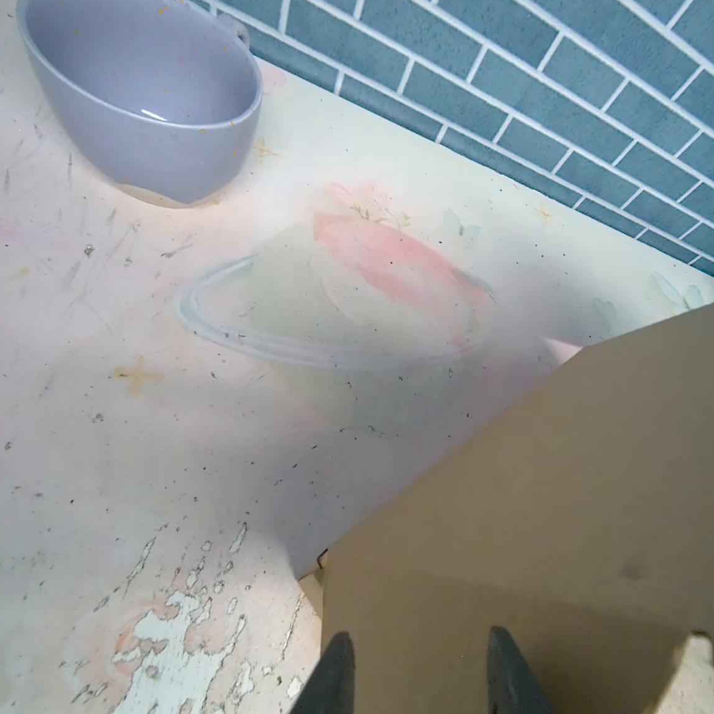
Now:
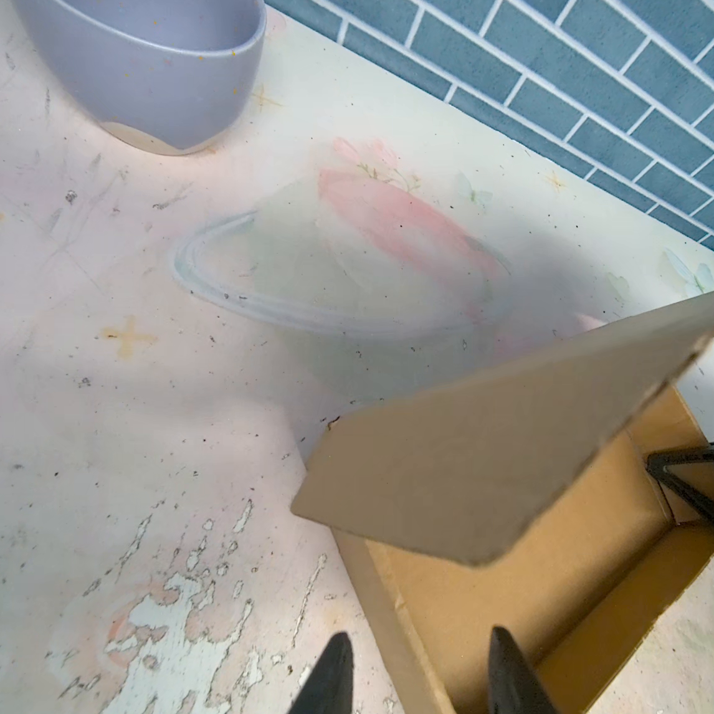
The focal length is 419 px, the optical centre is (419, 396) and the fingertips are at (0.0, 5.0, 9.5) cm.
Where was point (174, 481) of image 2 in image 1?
[176, 507]
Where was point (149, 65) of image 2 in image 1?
[157, 138]
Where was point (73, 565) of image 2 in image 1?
[85, 583]
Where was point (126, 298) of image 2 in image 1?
[136, 340]
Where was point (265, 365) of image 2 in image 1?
[261, 397]
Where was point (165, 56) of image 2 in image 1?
[171, 131]
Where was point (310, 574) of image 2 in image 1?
[299, 591]
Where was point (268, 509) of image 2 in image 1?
[262, 531]
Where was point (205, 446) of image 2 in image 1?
[205, 474]
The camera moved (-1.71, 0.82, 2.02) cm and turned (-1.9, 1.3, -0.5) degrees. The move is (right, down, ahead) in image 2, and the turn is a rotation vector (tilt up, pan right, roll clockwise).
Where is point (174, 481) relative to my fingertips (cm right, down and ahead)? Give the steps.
In image 1: (176, 507)
Lens distortion: small
Corrected for the turn = (176, 507) rotated by (1.9, -1.3, 0.5) degrees = (164, 491)
Shift in x = 164 - 174 = -10 px
Pixels from centre = 164 - 419 = -255 px
Depth = (focal length * move right - pixels from centre * move ahead) / shift = (419 * (-1.71) - (-255) * 2.02) / (-10) = (-716.49 - (-515.1)) / (-10) = -201.39 / (-10) = 20.1 cm
Right of the camera: about -11.7 cm
Down from the camera: about 3.8 cm
Offset = (right, down, depth) - fingertips = (-11.7, 3.8, 20.1) - (0.0, 5.0, 9.5) = (-11.7, -1.2, 10.6) cm
Would the fingertips close on that exact spot? no
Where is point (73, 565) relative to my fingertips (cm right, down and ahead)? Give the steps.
In image 1: (85, 583)
Lens distortion: small
Corrected for the turn = (85, 583) rotated by (1.9, -1.3, 0.5) degrees = (72, 567)
Shift in y = 567 - 565 = 2 px, too small to triangulate
Depth by eye: about 17.5 cm
Right of the camera: about -14.5 cm
Down from the camera: about 6.5 cm
Offset = (right, down, depth) - fingertips = (-14.5, 6.5, 17.5) - (0.0, 5.0, 9.5) = (-14.5, 1.5, 8.0) cm
Would the fingertips close on that exact spot? no
